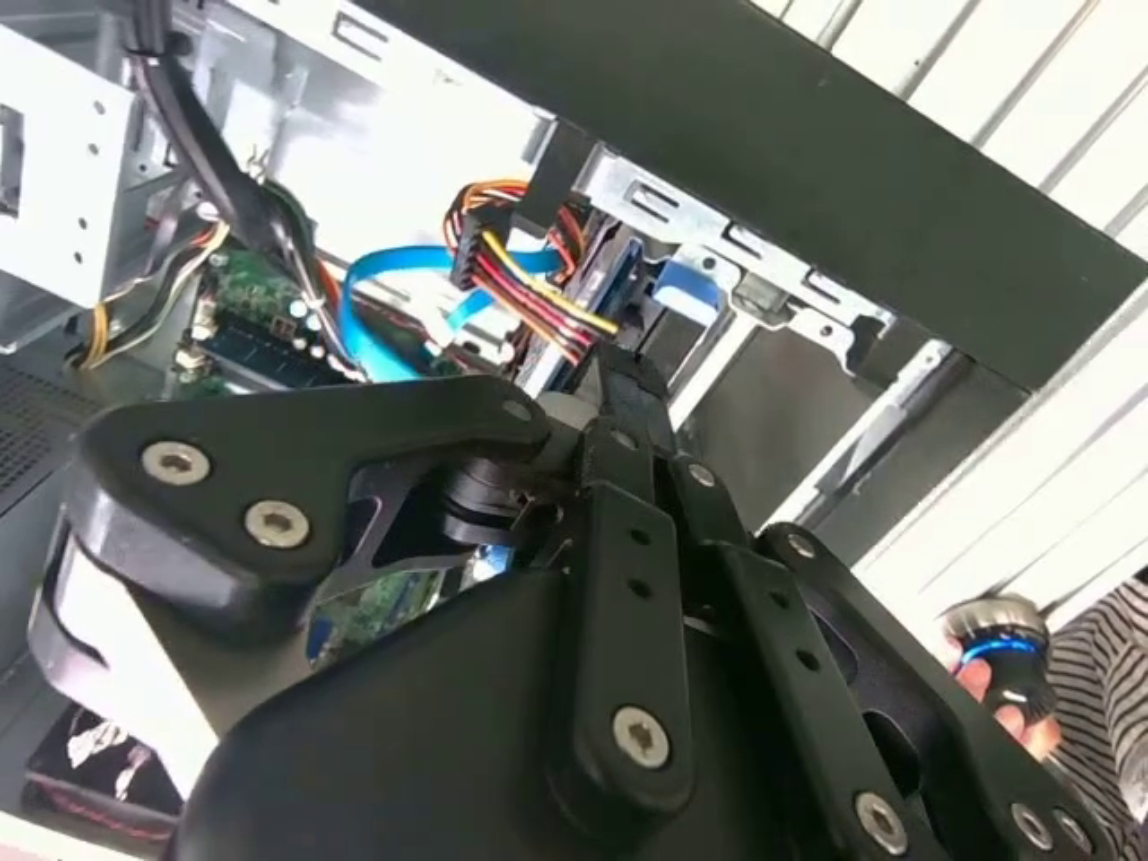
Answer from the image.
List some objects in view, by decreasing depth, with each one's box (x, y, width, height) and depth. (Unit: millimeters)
green circuit board: [312, 570, 129, 97], 462 mm
green circuit board: [176, 373, 55, 27], 374 mm
green circuit board: [212, 248, 88, 91], 343 mm
black cable bundle: [65, 244, 134, 124], 341 mm
blue flat cable: [447, 289, 48, 43], 280 mm
black cable bundle: [265, 181, 90, 185], 266 mm
black cable bundle: [127, 0, 151, 253], 200 mm

